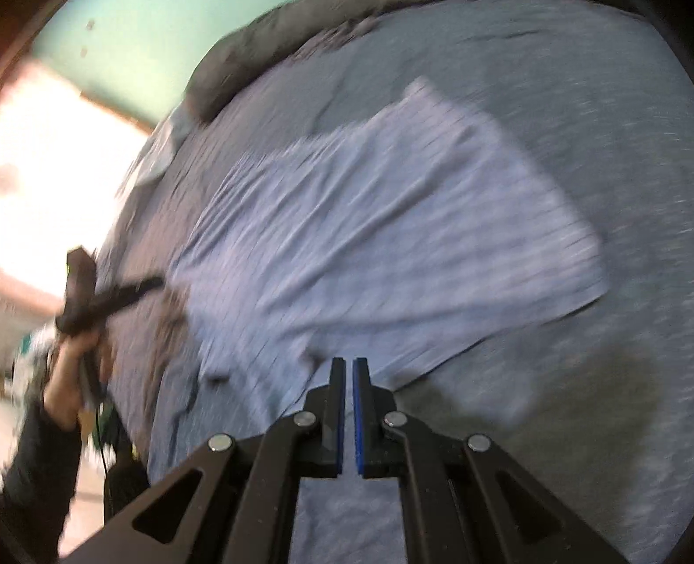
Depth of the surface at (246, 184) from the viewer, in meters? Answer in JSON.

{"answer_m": 0.36}

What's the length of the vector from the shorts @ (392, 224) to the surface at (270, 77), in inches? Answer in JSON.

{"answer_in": 29}

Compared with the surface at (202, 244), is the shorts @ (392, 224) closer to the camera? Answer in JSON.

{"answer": true}

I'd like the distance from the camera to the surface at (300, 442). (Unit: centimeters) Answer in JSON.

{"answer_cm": 7}

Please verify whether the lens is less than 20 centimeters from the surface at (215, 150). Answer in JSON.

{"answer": false}

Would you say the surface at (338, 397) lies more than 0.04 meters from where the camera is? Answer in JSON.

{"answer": true}

